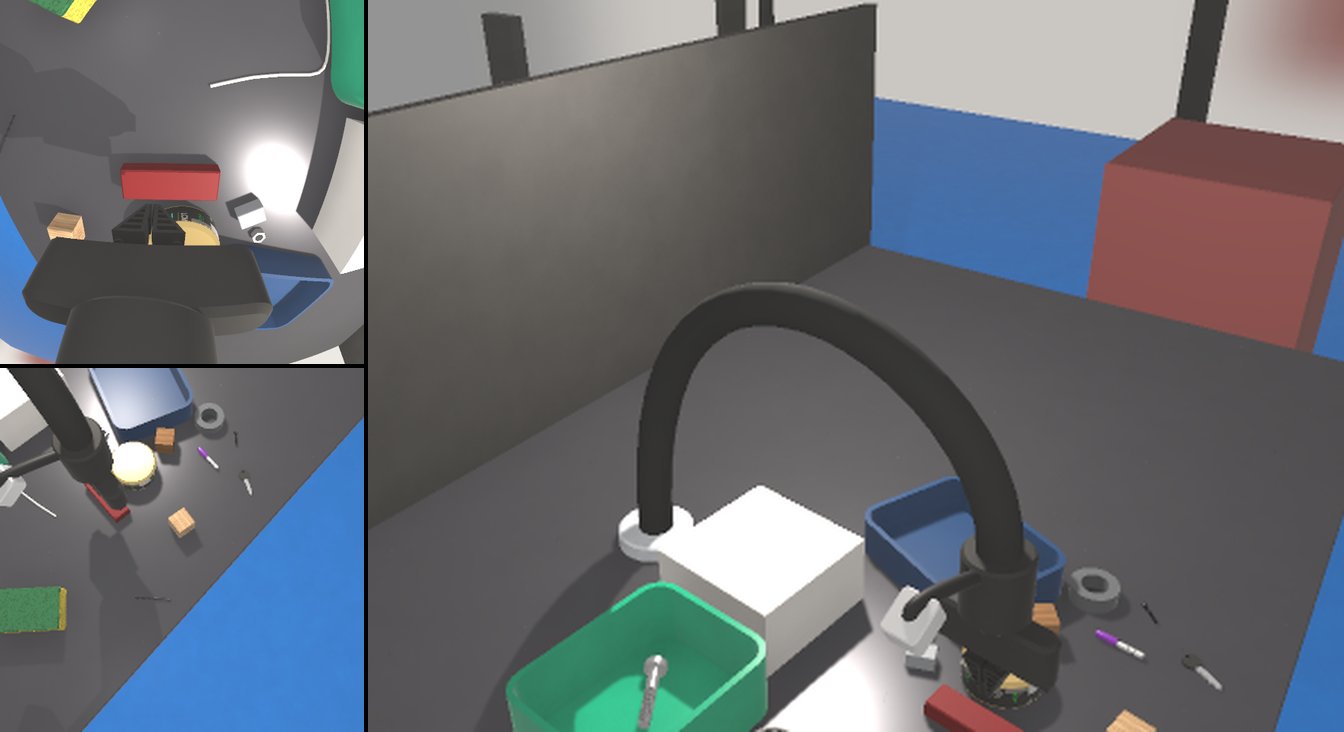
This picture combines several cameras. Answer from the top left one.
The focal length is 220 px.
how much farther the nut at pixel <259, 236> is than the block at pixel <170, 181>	0.06 m
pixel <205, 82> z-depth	0.18 m
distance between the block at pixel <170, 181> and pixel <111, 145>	0.07 m
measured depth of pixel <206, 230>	0.21 m
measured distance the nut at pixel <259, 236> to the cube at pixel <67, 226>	0.24 m
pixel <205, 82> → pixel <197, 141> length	0.06 m
